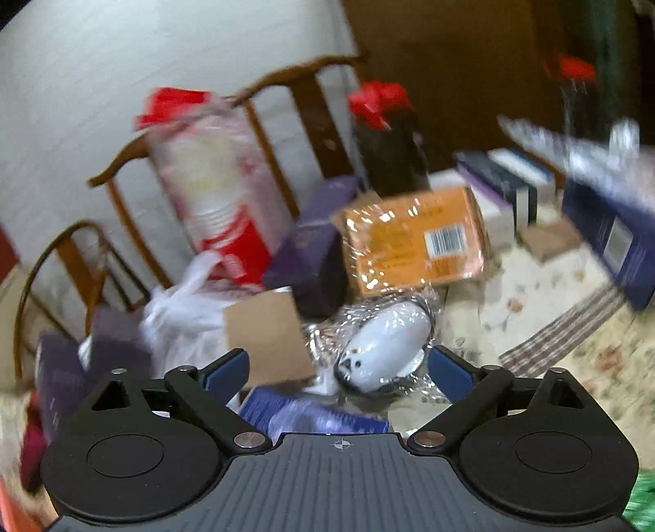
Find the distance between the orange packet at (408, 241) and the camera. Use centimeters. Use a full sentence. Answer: The orange packet at (408, 241) is at a depth of 23.9 centimeters.
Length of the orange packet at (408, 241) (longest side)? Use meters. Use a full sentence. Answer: At its longest, the orange packet at (408, 241) measures roughly 0.111 meters.
